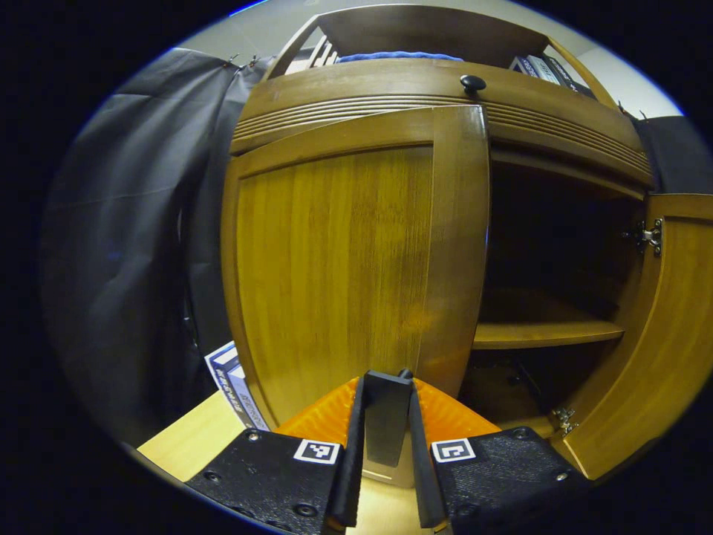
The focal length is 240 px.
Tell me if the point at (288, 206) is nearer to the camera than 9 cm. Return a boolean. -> false
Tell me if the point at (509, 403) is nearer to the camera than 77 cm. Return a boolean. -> true
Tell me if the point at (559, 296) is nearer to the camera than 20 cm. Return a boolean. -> false
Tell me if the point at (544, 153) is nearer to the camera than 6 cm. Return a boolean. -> false
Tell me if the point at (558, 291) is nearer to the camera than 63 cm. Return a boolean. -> true
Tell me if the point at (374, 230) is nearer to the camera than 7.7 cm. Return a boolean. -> false
